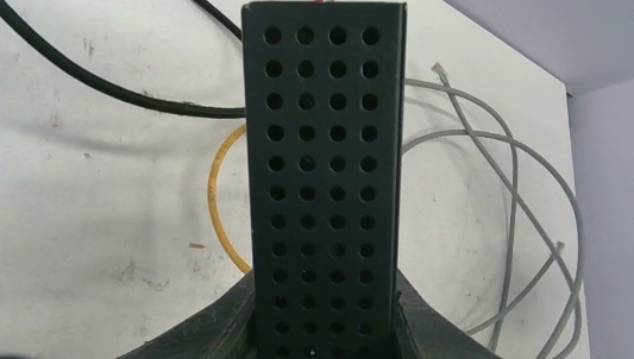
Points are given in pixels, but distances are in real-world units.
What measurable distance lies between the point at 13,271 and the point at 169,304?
0.100 metres

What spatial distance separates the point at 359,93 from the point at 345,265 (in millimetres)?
31

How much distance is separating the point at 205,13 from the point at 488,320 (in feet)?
1.557

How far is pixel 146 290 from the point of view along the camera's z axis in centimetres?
35.8

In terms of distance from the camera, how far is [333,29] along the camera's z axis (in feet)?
0.284

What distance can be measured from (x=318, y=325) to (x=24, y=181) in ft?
0.952

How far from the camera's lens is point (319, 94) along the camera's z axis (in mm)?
87

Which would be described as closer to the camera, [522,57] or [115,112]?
[115,112]

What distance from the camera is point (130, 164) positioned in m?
0.368

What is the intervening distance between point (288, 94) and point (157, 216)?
309 mm

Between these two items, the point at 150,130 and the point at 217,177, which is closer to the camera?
the point at 150,130

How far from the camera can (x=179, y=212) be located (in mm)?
385

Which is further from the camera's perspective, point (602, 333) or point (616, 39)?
point (602, 333)

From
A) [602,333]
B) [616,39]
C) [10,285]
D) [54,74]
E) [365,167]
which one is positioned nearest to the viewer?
[365,167]

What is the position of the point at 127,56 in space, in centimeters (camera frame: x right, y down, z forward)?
(-13.5, -8.8, 38.3)

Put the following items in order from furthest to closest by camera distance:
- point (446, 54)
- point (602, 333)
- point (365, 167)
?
point (602, 333) > point (446, 54) > point (365, 167)

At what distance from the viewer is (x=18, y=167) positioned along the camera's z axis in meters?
0.323

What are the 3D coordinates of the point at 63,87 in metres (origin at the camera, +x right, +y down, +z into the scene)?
(-0.165, -0.060, 0.349)

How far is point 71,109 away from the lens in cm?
35.0

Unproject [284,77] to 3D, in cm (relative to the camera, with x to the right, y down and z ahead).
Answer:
(-0.5, -1.7, 8.7)

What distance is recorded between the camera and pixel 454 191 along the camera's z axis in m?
0.625

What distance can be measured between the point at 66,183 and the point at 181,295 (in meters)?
0.108

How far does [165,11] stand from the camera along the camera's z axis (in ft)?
1.344
